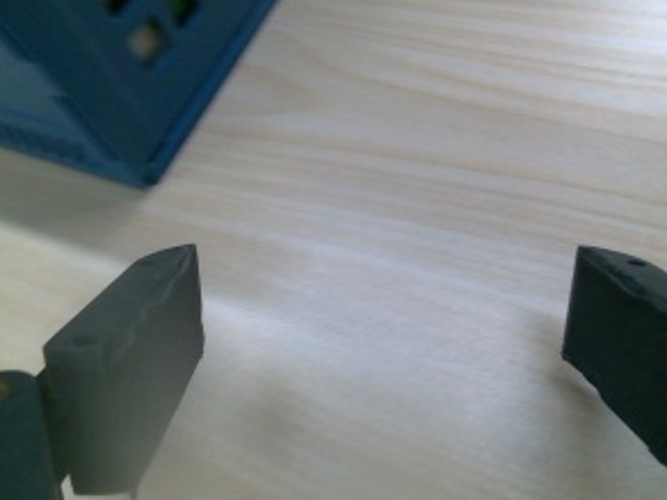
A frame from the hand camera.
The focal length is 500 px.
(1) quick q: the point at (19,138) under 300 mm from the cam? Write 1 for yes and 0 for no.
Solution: 1
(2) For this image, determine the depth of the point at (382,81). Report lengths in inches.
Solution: approximately 6.1 in
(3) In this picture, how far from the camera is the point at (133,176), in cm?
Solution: approximately 14.3 cm
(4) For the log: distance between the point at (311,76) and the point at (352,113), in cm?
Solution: approximately 2.2 cm
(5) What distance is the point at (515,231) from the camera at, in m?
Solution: approximately 0.124 m
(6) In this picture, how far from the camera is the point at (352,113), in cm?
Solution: approximately 15.1 cm
